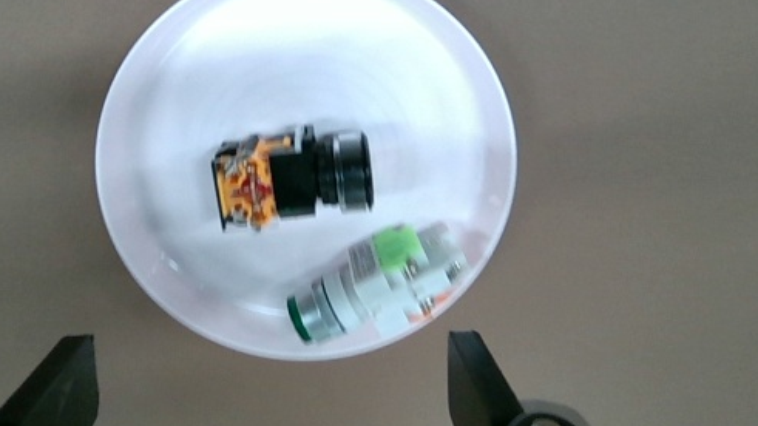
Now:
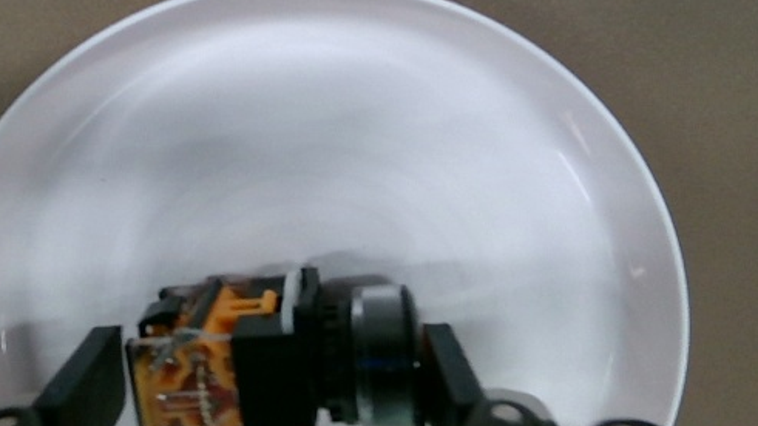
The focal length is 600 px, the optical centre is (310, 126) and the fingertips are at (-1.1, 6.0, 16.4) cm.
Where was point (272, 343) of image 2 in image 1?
[290, 158]
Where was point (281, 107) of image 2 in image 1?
[290, 34]
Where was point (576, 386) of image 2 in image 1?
[461, 192]
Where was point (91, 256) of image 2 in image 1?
[180, 125]
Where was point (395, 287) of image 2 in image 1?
[357, 133]
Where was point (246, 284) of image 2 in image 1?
[272, 137]
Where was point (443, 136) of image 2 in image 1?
[384, 50]
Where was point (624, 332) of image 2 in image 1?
[487, 161]
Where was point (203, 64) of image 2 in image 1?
[244, 11]
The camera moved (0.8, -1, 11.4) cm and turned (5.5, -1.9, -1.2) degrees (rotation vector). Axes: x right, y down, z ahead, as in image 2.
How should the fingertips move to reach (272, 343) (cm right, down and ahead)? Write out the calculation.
Match in image 1: (290, 158)
Lens distortion: small
Corrected for the turn = (290, 158) rotated by (-5.5, 1.9, 1.2) degrees = (309, 216)
Shift in y = 216 - 343 = -127 px
Pixels from centre = 216 - 126 = 90 px
Depth = (focal length × move down - pixels from centre × move ahead) / shift = (600 × (-1) - 90 × 11.4) / (-127) = (-600 - 1026) / (-127) = -1626 / (-127) = 12.8 cm
Right of the camera = (x - centre x) × depth / focal length = (272 - 310) × 12.8 / 600 = -0.8 cm
Down from the camera = (y - centre y) × depth / focal length = (343 - 126) × 12.8 / 600 = 4.6 cm
Offset = (right, down, depth) - fingertips = (-0.8, 4.6, 12.8) - (-1.1, 6.0, 16.4) = (0.3, -1.4, -3.6) cm
Between the fingers? maybe
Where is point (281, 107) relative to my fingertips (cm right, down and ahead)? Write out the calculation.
Match in image 1: (290, 34)
Lens distortion: small
Corrected for the turn = (290, 34) rotated by (-5.5, 1.9, 1.2) degrees = (311, 92)
Shift in x = 311 - 281 = 30 px
Pixels from centre = 311 - 310 = 1 px
Depth = (focal length × move right - pixels from centre × move ahead) / shift = (600 × 0.8 - 1 × 11.4) / 30 = (480 - 11.4) / 30 = 468.6 / 30 = 15.6 cm
Right of the camera = (x - centre x) × depth / focal length = (281 - 310) × 15.6 / 600 = -0.8 cm
Down from the camera = (y - centre y) × depth / focal length = (107 - 126) × 15.6 / 600 = -0.5 cm
Offset = (right, down, depth) - fingertips = (-0.8, -0.5, 15.6) - (-1.1, 6.0, 16.4) = (0.3, -6.5, -0.8) cm
Between the fingers? no
